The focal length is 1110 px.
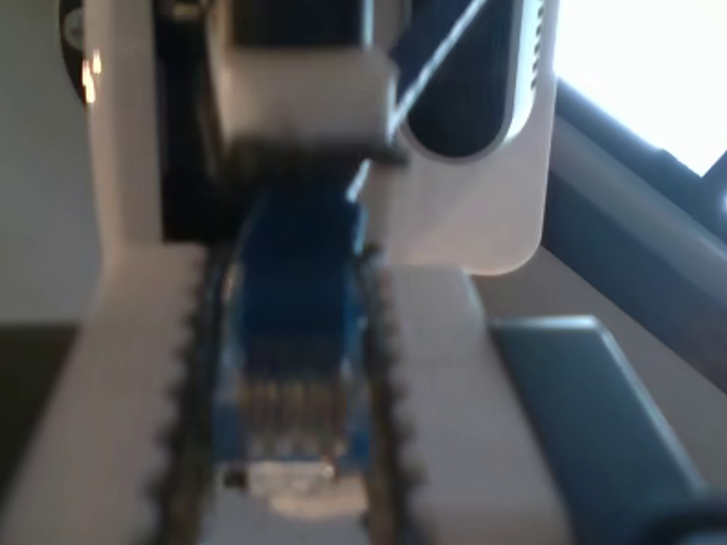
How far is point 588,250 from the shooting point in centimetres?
237.7

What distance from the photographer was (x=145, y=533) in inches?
3.02

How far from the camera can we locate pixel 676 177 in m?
2.424

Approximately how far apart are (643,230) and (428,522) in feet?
7.543

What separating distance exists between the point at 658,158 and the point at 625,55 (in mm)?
236

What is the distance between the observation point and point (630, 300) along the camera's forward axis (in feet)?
7.736

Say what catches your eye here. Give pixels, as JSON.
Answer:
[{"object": "cable", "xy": [292, 371]}]

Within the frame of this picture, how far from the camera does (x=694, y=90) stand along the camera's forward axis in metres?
2.404

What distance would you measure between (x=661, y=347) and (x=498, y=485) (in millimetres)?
2332

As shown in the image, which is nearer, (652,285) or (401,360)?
(401,360)

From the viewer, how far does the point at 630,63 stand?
8.062 feet

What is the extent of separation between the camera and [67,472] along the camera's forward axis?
8.0 cm

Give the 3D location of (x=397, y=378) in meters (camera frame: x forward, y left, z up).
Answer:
(0.095, -0.003, -0.009)

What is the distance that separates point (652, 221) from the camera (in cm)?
230.7

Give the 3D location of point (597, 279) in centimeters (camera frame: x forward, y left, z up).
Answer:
(238.9, -49.2, -1.6)

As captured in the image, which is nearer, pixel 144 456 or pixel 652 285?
pixel 144 456

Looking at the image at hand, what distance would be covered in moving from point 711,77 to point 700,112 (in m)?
0.074
